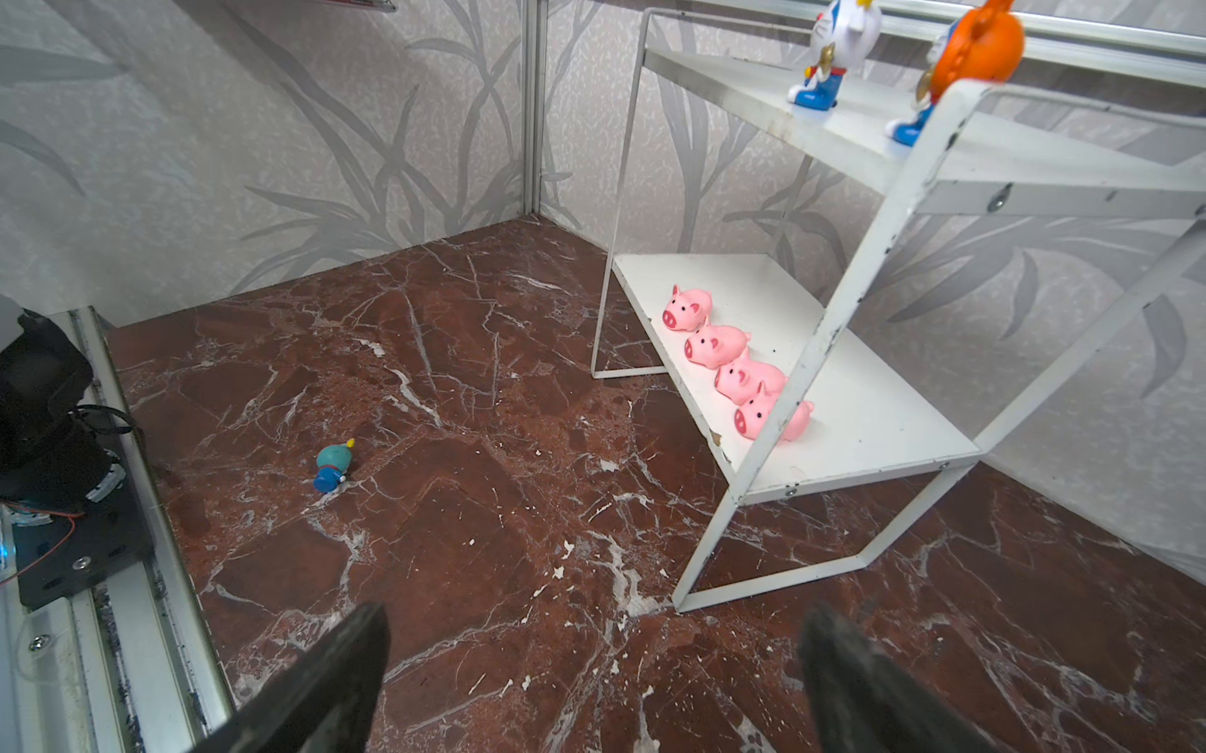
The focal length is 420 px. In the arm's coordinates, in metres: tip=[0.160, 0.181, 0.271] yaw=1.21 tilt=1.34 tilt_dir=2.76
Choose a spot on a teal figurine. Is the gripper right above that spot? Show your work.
Teal figurine: pixel (333, 461)
Spot straight below the gripper: below the image
Error right in the image: about -0.216 m
Error up in the image: about 0.224 m
Image right, in the arm's axes = (cos(yaw), sin(yaw)) = (cos(1.21), sin(1.21)) = (0.353, 0.936)
Image up, in the arm's axes = (-sin(yaw), cos(yaw)) = (-0.936, 0.353)
Move = error right * image right + error up * image up = -0.216 * (0.353, 0.936) + 0.224 * (-0.936, 0.353) = (-0.286, -0.123) m
New position = tip + move = (0.160, 0.181) + (-0.286, -0.123) = (-0.126, 0.058) m
Length of the move = sqrt((-0.286)^2 + (-0.123)^2) = 0.311 m
Lined up (within 0.02 m)? 0.311 >= 0.02, so no
